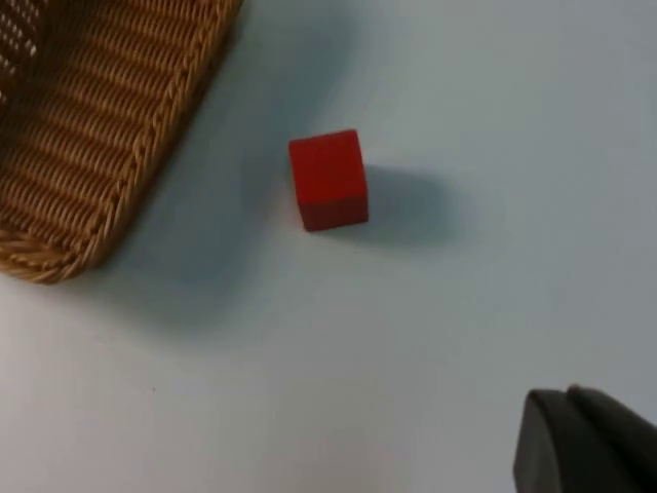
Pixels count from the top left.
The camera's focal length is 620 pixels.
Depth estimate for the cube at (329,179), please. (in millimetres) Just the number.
420
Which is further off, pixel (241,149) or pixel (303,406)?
pixel (241,149)
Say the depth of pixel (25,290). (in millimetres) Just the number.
465
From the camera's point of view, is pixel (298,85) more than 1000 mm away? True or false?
false
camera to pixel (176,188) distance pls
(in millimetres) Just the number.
483
